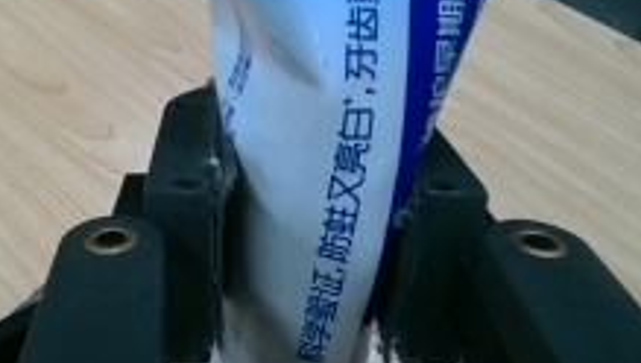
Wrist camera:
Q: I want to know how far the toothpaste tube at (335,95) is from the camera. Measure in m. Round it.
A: 0.07 metres.
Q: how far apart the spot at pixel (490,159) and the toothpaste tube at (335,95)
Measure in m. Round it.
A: 0.26 metres.
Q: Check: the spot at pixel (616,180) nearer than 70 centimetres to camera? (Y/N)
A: Y.
